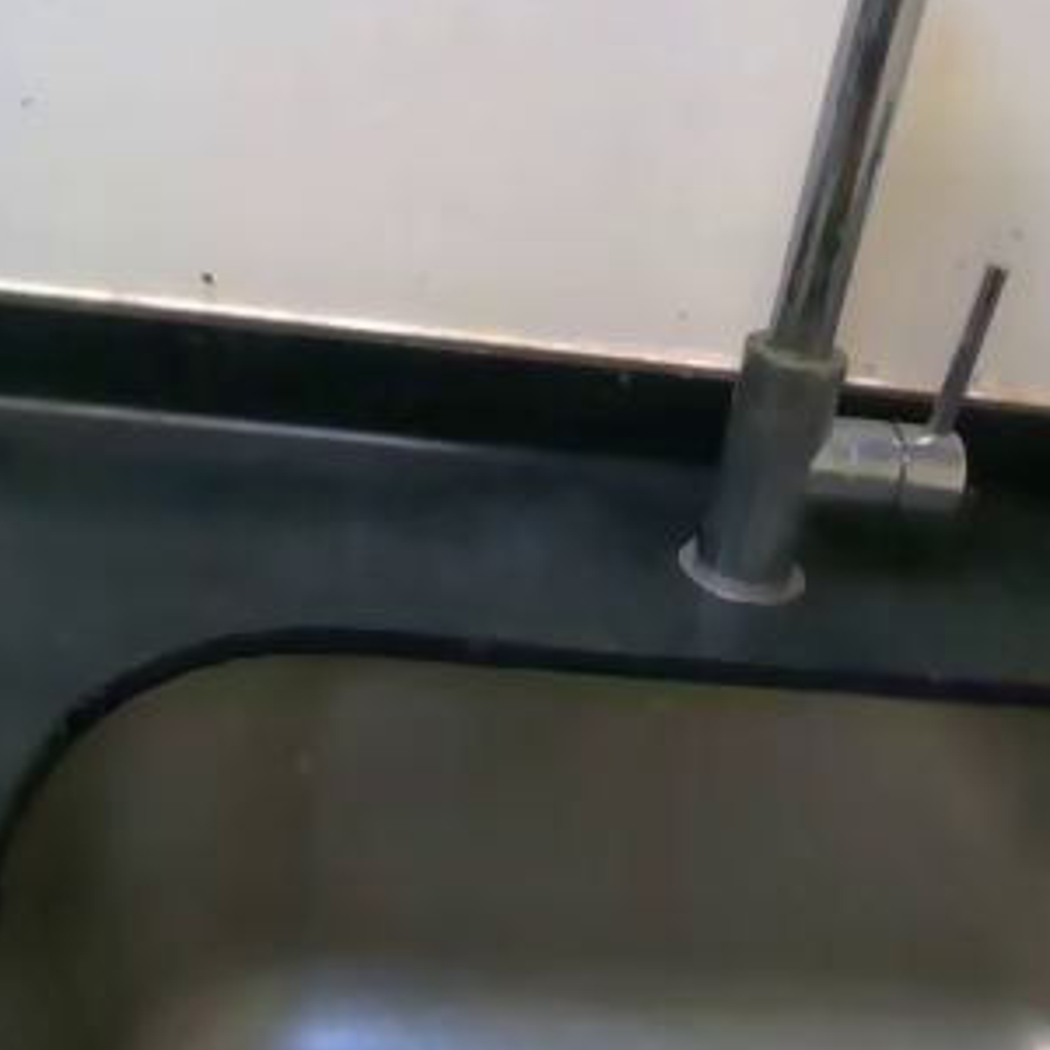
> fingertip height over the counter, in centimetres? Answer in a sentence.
To bring its tips level with the counter, the hand must descend 16.3 centimetres.
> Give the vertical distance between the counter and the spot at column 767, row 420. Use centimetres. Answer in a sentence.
The spot at column 767, row 420 is 7.1 centimetres above the counter.
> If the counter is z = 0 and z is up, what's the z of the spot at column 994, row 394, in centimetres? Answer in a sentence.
The spot at column 994, row 394 is 4.4 centimetres above the counter.
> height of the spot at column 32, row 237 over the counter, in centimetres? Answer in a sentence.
Measured up from the counter, the spot at column 32, row 237 is at 6.7 centimetres.
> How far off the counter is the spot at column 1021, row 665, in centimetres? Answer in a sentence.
Measured up from the counter, the spot at column 1021, row 665 is at 0.0 centimetres.
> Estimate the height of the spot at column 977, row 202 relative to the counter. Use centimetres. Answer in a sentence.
Relative to the counter, the height of the spot at column 977, row 202 is 12.4 centimetres.
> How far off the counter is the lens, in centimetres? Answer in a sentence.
The camera is 24.1 centimetres above the counter.
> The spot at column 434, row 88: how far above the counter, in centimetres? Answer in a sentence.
The spot at column 434, row 88 is 14.3 centimetres above the counter.
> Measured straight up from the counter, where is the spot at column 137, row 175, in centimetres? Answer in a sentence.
Measured up from the counter, the spot at column 137, row 175 is at 9.7 centimetres.
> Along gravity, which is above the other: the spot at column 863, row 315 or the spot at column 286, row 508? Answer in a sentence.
Of the spot at column 863, row 315 and the spot at column 286, row 508, the spot at column 863, row 315 is higher.
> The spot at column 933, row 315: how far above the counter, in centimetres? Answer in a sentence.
Measured up from the counter, the spot at column 933, row 315 is at 7.4 centimetres.
